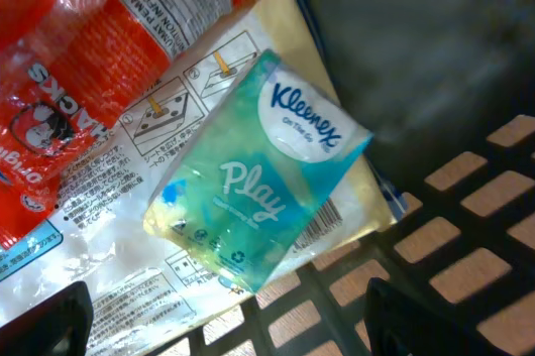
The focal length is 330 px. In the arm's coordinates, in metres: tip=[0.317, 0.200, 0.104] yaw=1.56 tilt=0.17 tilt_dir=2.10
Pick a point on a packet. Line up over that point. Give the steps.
Packet: at (277, 146)
Where the gripper would land: (217, 250)
Gap right in the image ≈ 0.022 m
Gap up in the image ≈ 0.037 m
Image right, in the arm's axes = (cos(yaw), sin(yaw)) = (cos(1.56), sin(1.56)) = (0.011, 1.000)
Image up, in the arm's axes = (-sin(yaw), cos(yaw)) = (-1.000, 0.011)
Move = gap right · image right + gap up · image up = 0.022 · (0.011, 1.000) + 0.037 · (-1.000, 0.011) = (-0.037, 0.022) m
New position = tip + move = (0.317, 0.200) + (-0.037, 0.022) = (0.280, 0.222) m
Distance to move = √((-0.037)² + 0.022²) = 0.043 m
Lined up already (within 0.02 m)? 0.043 ≥ 0.02, so no
